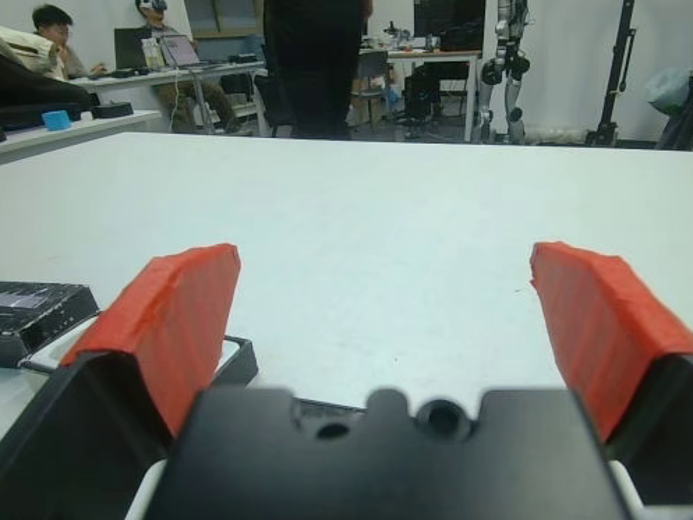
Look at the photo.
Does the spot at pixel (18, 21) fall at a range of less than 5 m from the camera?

yes

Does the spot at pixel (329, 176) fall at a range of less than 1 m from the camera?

yes

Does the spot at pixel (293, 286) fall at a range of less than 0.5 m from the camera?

yes

